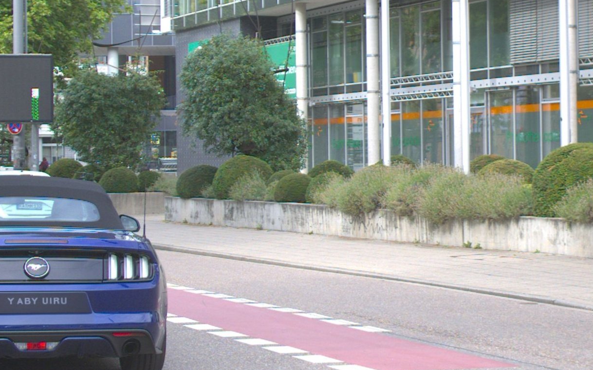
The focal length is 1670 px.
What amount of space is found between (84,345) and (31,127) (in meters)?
45.2

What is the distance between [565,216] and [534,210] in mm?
941

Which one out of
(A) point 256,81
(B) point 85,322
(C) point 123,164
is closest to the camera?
(B) point 85,322

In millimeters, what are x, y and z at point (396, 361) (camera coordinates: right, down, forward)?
(778, 1364, 12974)

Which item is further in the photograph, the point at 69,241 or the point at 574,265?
the point at 574,265

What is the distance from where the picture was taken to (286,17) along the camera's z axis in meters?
58.6

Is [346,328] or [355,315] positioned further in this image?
[355,315]

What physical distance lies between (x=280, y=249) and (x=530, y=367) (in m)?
17.2

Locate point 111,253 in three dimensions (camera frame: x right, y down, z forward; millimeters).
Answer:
(-1143, 417, 10357)

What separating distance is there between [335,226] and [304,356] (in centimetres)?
1890

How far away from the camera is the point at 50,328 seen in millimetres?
10109

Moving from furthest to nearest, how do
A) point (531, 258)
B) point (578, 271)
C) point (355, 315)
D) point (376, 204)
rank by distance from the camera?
point (376, 204), point (531, 258), point (578, 271), point (355, 315)

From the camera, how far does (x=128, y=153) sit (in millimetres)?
48818

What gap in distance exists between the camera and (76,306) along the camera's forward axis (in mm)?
10150

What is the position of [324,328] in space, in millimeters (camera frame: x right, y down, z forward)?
(261, 1341, 15652)

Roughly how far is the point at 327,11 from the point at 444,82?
1063cm

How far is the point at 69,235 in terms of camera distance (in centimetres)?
1069

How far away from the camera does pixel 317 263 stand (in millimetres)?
26464

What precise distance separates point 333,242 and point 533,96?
49.8 ft

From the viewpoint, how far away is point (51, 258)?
1023 centimetres

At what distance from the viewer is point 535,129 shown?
44.7m

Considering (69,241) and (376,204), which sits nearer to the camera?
(69,241)

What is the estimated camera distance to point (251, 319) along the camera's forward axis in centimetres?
1654
